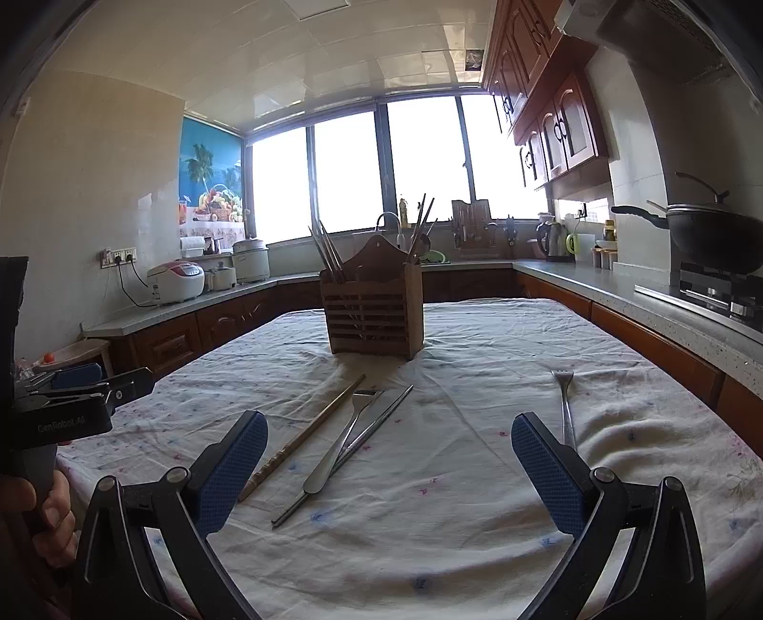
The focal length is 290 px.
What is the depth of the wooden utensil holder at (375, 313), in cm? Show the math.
Physical size ≈ 15.9 cm
Edge pixels: (321, 299), (422, 296)
Size in the image = √((422 - 321)² + (299 - 296)²) = 101 px
Distance from the camera = focal length × physical size / size in the image = 290 × 15.9 / 101 = 45.7 cm
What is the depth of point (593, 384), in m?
0.27
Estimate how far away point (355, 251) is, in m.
2.17
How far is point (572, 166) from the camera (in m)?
1.00
